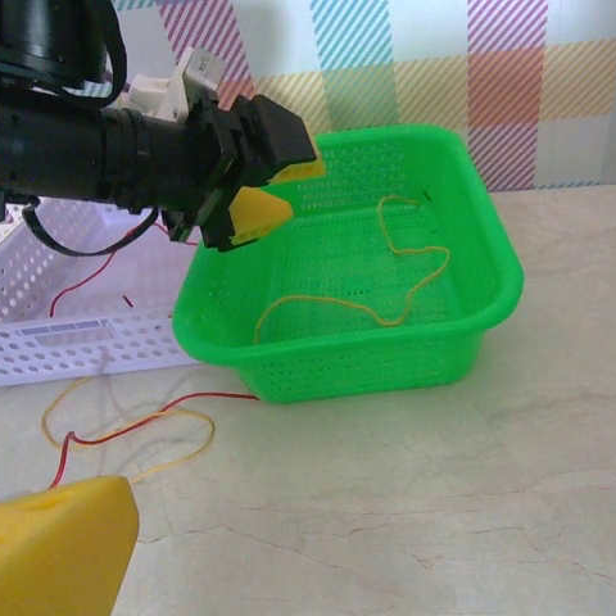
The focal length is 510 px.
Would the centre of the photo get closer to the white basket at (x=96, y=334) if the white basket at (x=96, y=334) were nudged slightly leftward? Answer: no
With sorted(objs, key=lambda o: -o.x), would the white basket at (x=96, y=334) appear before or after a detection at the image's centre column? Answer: after
